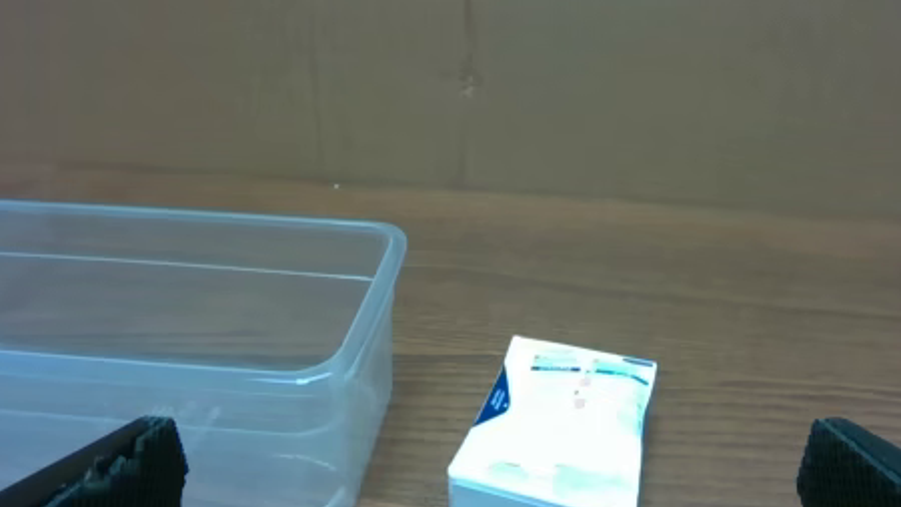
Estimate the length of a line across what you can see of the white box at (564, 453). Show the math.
Physical span ≈ 7.7 cm
Edge pixels: (467, 435), (638, 467)
Apparent span = √((638 - 467)² + (467 - 435)²) = 174 px
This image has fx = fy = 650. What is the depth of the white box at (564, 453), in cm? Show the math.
Depth = focal length · physical span / apparent span = 650 · 7.7 / 174 = 28.8 cm
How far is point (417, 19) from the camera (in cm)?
59.9
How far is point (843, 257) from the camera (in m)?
0.537
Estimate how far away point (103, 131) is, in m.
0.687
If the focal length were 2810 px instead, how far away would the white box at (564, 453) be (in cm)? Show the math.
Depth = focal length · physical span / apparent span = 2810 · 7.7 / 174 = 124.4 cm
